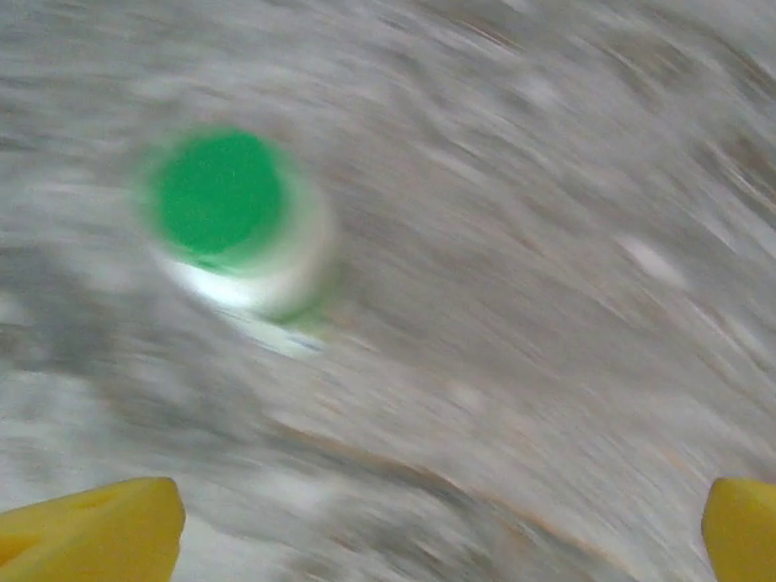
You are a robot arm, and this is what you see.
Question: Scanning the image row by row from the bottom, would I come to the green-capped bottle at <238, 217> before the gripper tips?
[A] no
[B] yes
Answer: A

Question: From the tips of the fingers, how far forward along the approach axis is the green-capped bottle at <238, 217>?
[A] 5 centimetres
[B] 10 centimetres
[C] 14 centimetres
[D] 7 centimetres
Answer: D

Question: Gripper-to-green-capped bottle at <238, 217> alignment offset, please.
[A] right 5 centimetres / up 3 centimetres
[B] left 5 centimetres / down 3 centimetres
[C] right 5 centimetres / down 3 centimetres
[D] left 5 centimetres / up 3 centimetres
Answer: D

